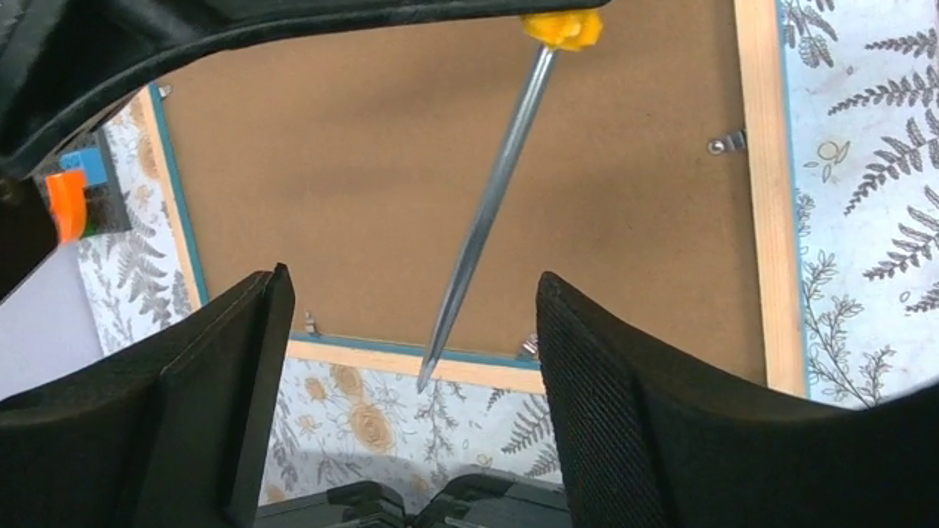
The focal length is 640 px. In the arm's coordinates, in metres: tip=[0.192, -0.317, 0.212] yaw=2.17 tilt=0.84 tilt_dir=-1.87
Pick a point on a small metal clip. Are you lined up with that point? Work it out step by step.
Small metal clip: pixel (730, 143)
Spot straight below the gripper: (638, 156)
Gap right in the picture ≈ 0.038 m
Gap up in the picture ≈ 0.010 m
Picture right, in the arm's axes = (cos(yaw), sin(yaw)) = (cos(2.17), sin(2.17)) = (-0.564, 0.826)
Picture up, in the arm's axes = (-sin(yaw), cos(yaw)) = (-0.826, -0.564)
Move = gap right × picture right + gap up × picture up = 0.038 × (-0.564, 0.826) + 0.010 × (-0.826, -0.564) = (-0.030, 0.026) m
Goal = tip + move = (0.192, -0.317) + (-0.030, 0.026) = (0.162, -0.291) m
Distance to move = √((-0.030)² + 0.026²) = 0.040 m
Lined up (within 0.02 m)? 0.040 ≥ 0.02, so no
